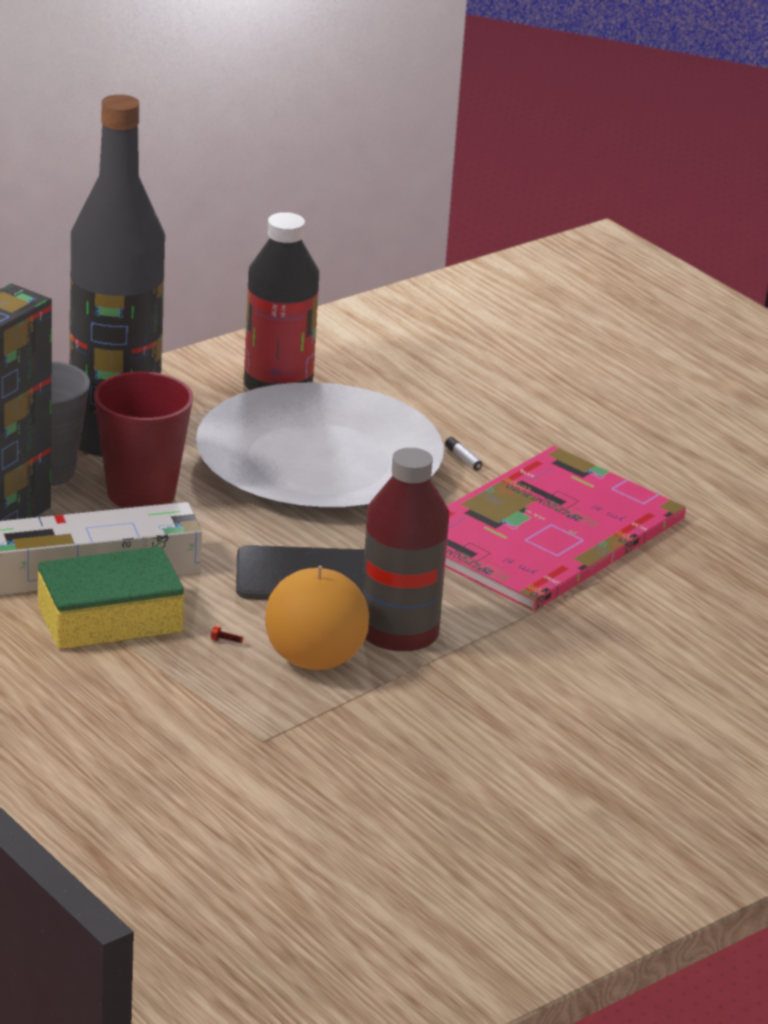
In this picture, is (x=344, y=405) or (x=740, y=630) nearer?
(x=740, y=630)

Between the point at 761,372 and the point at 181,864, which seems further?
the point at 761,372

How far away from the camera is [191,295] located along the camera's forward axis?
3.007 meters

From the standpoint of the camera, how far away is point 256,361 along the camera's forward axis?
260.4 centimetres

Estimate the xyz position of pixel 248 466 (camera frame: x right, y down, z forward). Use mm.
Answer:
(-111, -37, 2504)

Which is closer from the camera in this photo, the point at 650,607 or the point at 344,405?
the point at 650,607

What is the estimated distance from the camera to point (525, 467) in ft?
8.268

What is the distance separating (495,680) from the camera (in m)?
2.270

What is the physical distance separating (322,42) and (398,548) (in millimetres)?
870

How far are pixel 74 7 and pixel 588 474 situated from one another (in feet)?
2.178

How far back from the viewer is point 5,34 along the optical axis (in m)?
2.723

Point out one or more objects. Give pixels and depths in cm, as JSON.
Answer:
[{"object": "plate", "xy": [312, 442], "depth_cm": 254.7}, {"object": "bolt", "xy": [224, 635], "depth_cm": 228.4}]

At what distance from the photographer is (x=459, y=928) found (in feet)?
6.621

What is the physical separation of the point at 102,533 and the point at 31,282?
1.949 ft

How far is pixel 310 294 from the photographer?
2.576 m

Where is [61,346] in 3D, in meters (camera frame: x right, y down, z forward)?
(-0.310, -0.159, 2.930)

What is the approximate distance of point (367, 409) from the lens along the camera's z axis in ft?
8.473

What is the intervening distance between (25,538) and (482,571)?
1.165 ft
